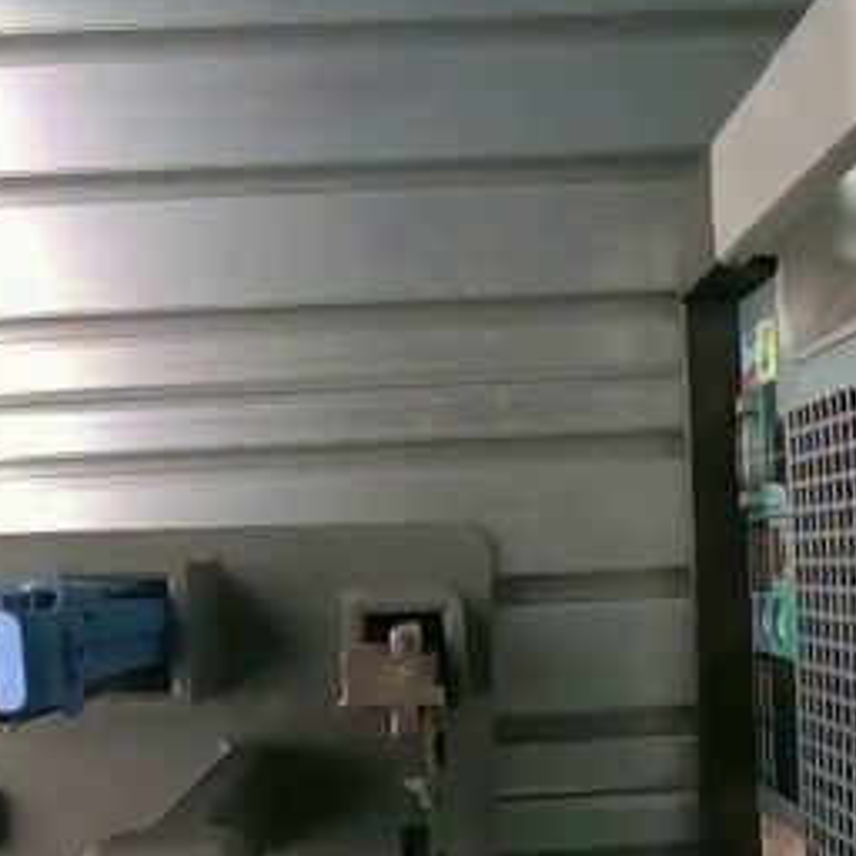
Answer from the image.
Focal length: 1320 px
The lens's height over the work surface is 37.6 cm.
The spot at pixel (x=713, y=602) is 1.6 cm above the work surface.
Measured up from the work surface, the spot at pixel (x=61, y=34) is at 0.0 cm.
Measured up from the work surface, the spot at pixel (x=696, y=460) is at 1.6 cm.
